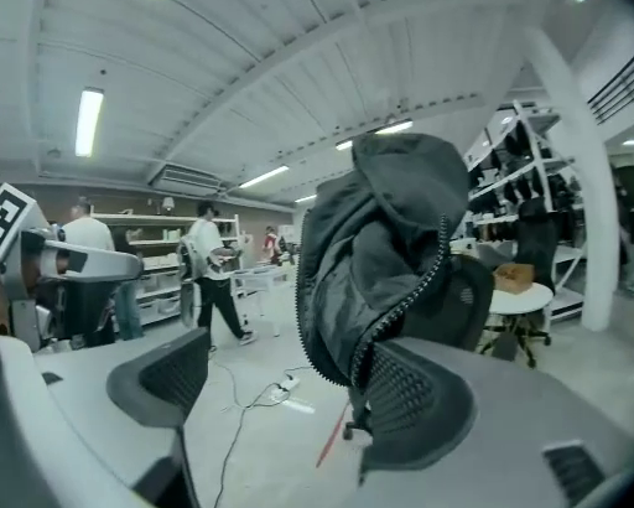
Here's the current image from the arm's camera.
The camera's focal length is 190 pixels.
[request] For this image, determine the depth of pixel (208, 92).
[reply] 1.42 m
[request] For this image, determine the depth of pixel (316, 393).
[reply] 1.22 m
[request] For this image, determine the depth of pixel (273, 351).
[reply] 1.84 m
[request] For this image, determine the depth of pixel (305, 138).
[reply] 2.94 m
